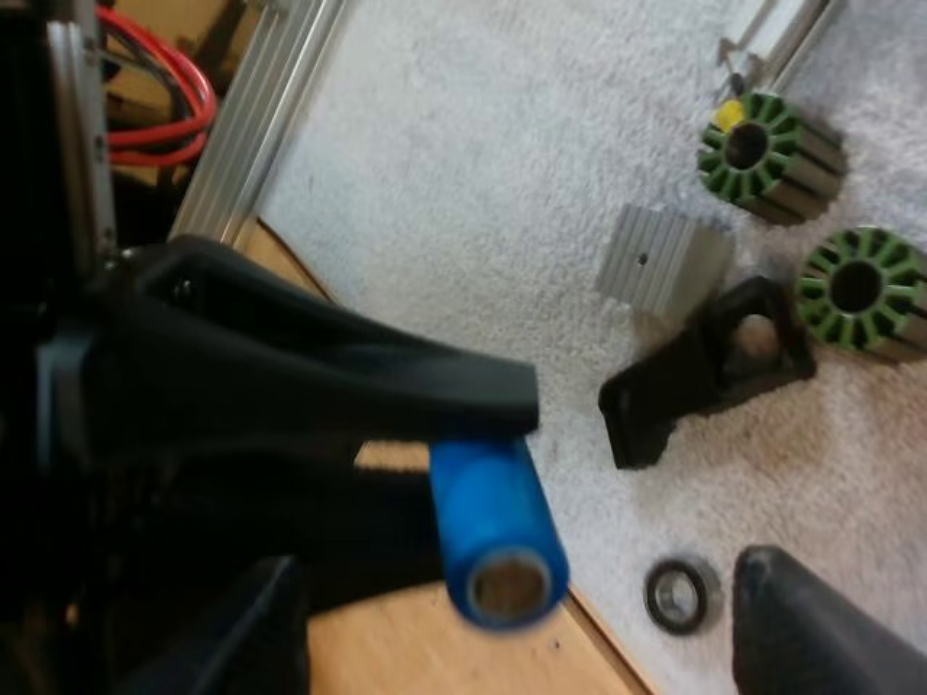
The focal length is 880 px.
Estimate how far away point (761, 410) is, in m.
0.34
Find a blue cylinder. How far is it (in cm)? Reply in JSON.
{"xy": [507, 571], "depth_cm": 13.4}
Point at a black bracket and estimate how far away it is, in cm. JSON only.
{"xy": [700, 375], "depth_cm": 35.0}
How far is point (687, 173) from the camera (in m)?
0.38
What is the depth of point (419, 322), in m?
0.50
